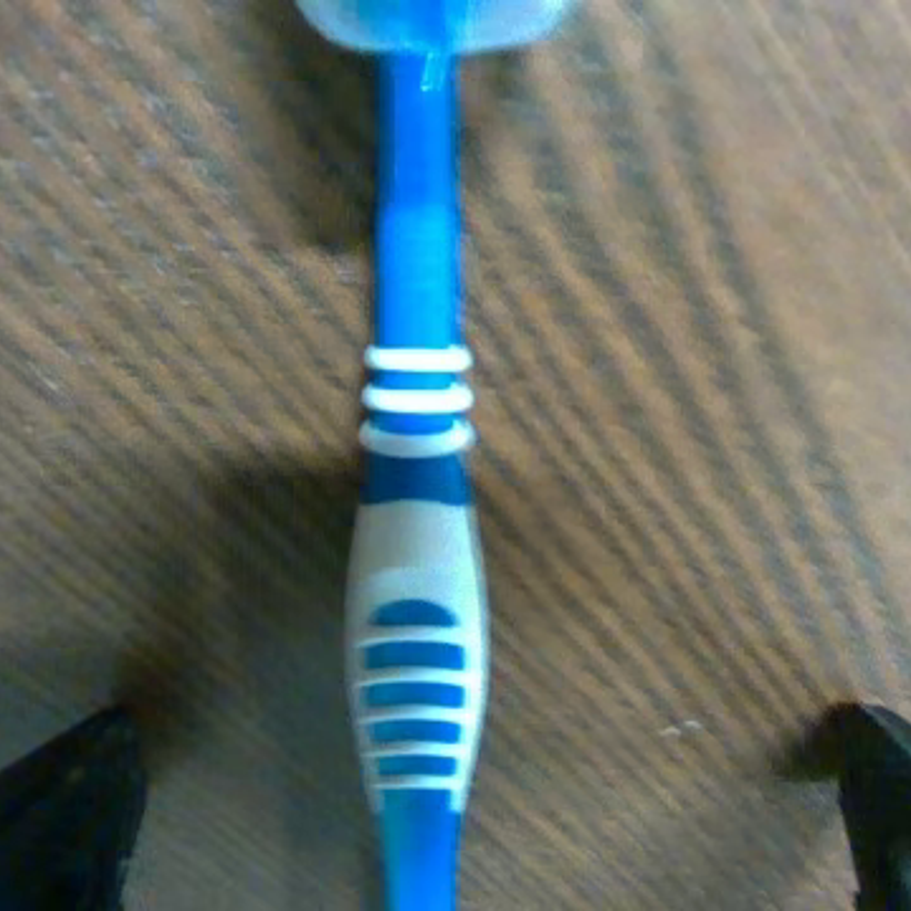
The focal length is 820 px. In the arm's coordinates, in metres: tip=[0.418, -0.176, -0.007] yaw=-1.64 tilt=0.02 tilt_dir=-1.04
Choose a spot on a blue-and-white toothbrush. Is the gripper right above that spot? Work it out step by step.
Blue-and-white toothbrush: pixel (416, 590)
Spot straight below the gripper: (471, 754)
Gap right in the picture ≈ -0.006 m
Gap up in the picture ≈ 0.026 m
Picture right, in the arm's axes = (cos(yaw), sin(yaw)) = (cos(-1.64), sin(-1.64)) = (-0.069, -0.998)
Picture up, in the arm's axes = (-sin(yaw), cos(yaw)) = (0.998, -0.069)
Move = gap right × picture right + gap up × picture up = -0.006 × (-0.069, -0.998) + 0.026 × (0.998, -0.069) = (0.026, 0.004) m
New position = tip + move = (0.418, -0.176) + (0.026, 0.004) = (0.444, -0.172) m
Length of the move = √(0.026² + 0.004²) = 0.026 m
Lined up (within 0.02 m)? 0.026 ≥ 0.02, so no
